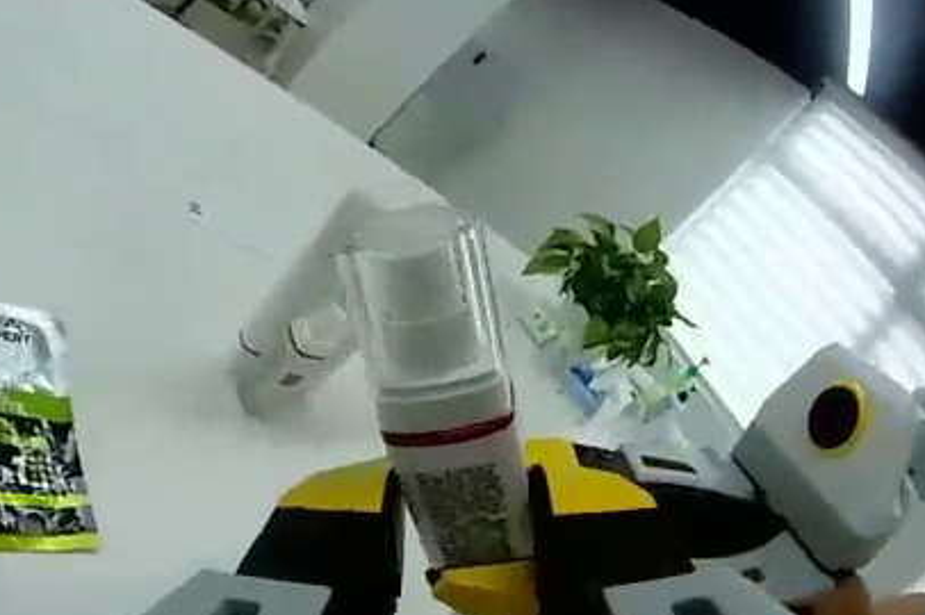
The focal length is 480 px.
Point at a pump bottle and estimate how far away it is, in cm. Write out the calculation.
Pixel: (434, 395)
Edges: (374, 400), (508, 372)
Size in pixels = √((508 − 374)² + (400 − 372)²) = 137 px
Actual size ≈ 2.6 cm
Distance from the camera = focal length × actual size ÷ size in pixels = 480 × 2.6 ÷ 137 = 9.1 cm
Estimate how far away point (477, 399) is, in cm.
8.7
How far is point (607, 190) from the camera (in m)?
2.656
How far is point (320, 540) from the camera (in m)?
0.071
